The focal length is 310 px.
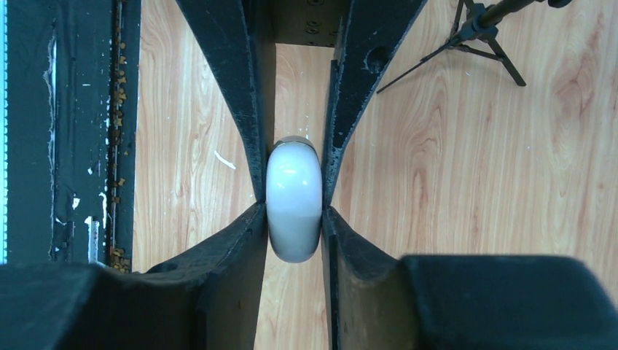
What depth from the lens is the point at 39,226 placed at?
1.262ft

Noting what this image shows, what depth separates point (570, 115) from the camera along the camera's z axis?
0.403 metres

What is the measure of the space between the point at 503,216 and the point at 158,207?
44.8 centimetres

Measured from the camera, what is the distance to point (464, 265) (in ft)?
0.110

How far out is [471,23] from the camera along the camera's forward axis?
320mm

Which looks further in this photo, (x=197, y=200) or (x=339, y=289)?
(x=197, y=200)

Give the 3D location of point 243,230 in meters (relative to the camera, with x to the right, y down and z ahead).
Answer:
(-0.022, 0.020, 0.109)

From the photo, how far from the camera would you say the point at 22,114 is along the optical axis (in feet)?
1.225

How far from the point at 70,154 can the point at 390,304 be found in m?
0.455

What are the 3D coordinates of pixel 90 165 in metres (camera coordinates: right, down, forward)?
(-0.267, -0.009, 0.385)

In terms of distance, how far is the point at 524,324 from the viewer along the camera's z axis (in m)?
0.030

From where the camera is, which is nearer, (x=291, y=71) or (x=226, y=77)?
(x=226, y=77)

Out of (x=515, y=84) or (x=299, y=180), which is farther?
(x=515, y=84)

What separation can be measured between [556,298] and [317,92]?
1.232 ft

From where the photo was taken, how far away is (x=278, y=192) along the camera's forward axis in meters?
0.119

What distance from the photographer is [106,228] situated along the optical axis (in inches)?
15.54

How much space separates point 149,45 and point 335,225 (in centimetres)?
37.4

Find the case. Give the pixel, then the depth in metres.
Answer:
(294, 200), 0.118 metres
